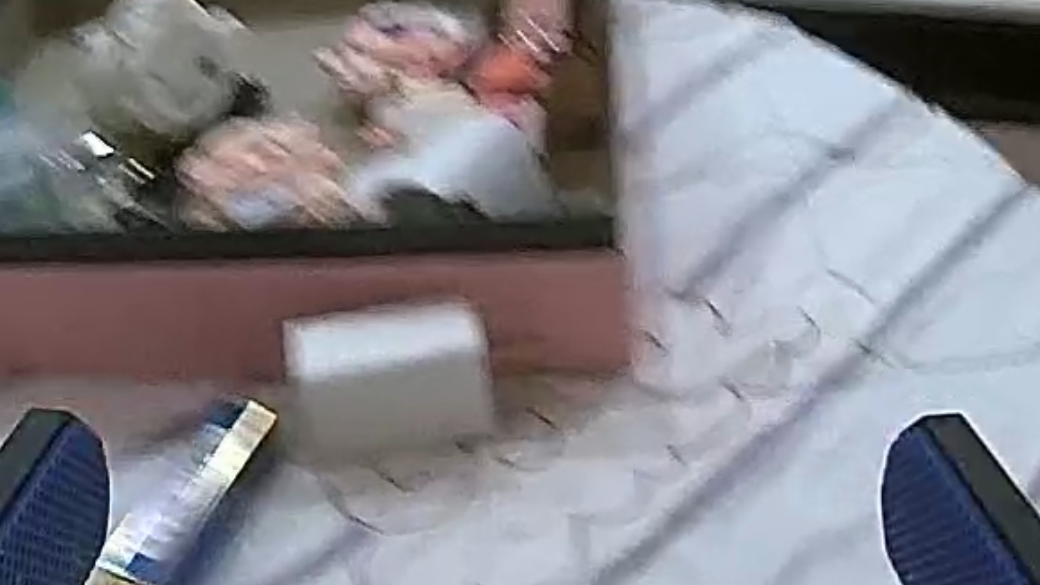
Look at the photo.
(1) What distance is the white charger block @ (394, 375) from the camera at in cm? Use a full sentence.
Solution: The white charger block @ (394, 375) lies at roughly 28.1 centimeters from the camera.
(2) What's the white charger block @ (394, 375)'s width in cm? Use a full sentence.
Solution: To grasp the white charger block @ (394, 375), the gripper must open about 5.3 centimeters.
